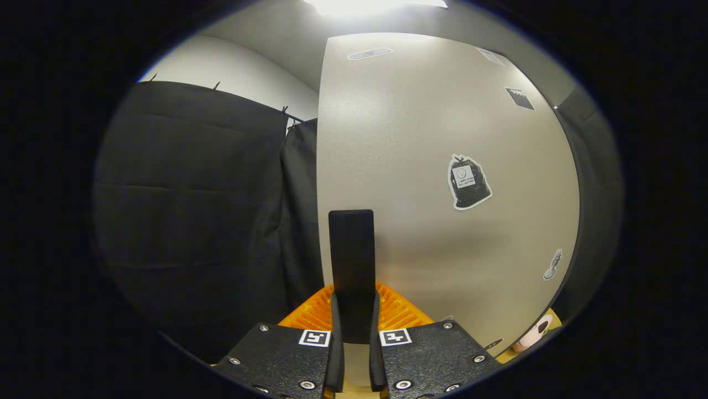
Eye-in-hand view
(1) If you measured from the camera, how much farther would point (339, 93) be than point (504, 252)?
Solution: approx. 46 millimeters
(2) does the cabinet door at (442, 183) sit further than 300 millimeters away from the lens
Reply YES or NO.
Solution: NO
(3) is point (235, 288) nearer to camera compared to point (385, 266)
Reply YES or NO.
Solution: NO
